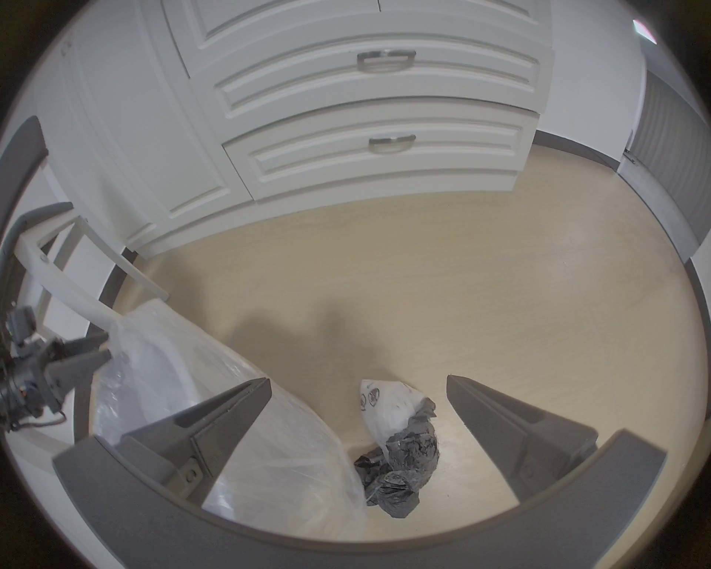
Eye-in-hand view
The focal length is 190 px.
1. What's the length of the vector from point column 232, row 176 to point column 213, row 306? Answer in cm. Round it. Reply in plain English.
Point column 232, row 176 and point column 213, row 306 are 35 cm apart.
2. Estimate the camera's range to point column 213, row 306. Answer in cm. Round it. Reply in plain English.
The camera depth at point column 213, row 306 is 42 cm.
3. distance from camera to point column 442, row 256? Answer in cm. Round it. Reply in plain English.
Seen from the camera, point column 442, row 256 lies at a depth of 39 cm.
4. Please determine whether point column 464, row 138 is closer to the camera than point column 232, row 176.
yes
5. Is point column 273, row 230 more remote from the camera than point column 324, row 266?
yes
6. the depth at point column 377, row 335? Answer in cm. Round it. Reply in plain English.
The depth of point column 377, row 335 is 33 cm.
